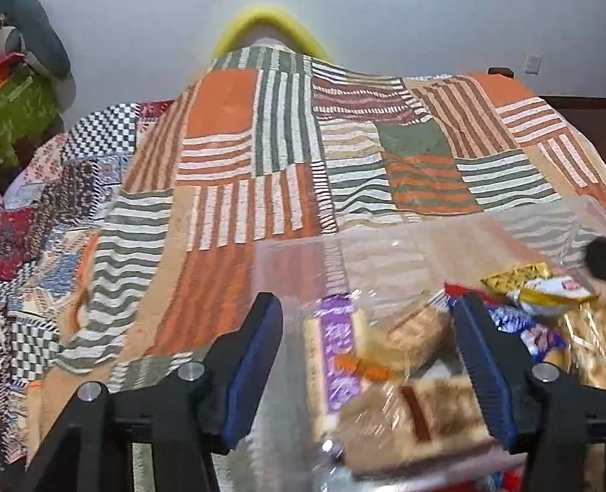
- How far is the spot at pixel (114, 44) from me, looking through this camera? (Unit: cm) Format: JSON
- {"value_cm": 119.5}
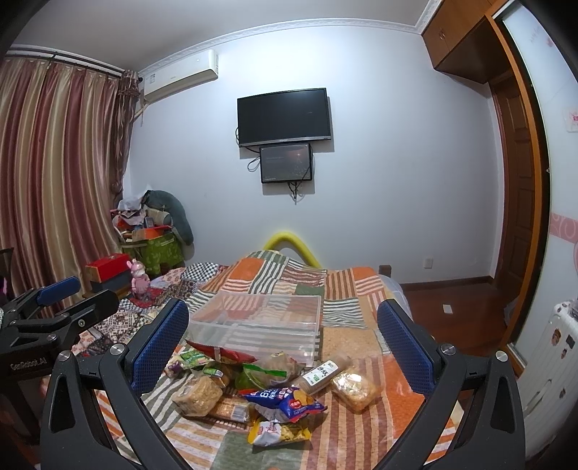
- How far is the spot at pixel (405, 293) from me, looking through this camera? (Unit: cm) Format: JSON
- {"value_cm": 170.5}
